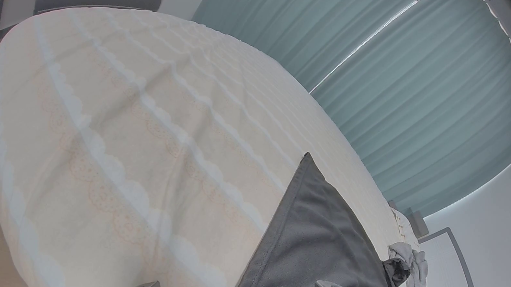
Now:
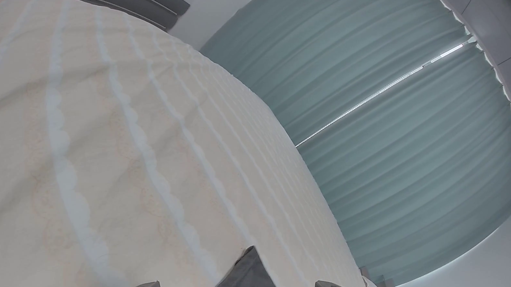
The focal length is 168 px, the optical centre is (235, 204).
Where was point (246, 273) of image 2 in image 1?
[308, 164]
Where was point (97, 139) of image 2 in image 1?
[219, 98]
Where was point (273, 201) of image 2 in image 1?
[308, 132]
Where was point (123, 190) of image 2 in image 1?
[244, 121]
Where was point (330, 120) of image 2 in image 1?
[338, 62]
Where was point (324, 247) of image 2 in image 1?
[350, 170]
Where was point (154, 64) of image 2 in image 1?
[203, 47]
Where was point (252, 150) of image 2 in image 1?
[284, 99]
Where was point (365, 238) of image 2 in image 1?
[388, 172]
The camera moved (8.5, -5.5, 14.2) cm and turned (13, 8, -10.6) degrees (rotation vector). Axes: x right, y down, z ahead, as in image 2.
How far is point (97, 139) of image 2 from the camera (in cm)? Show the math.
Match in image 1: (219, 98)
Lens distortion: too large to triangulate
Estimated depth ≈ 11.3 cm
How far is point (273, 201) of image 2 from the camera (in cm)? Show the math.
Match in image 1: (308, 132)
Lens distortion: too large to triangulate
Estimated depth ≈ 32.5 cm
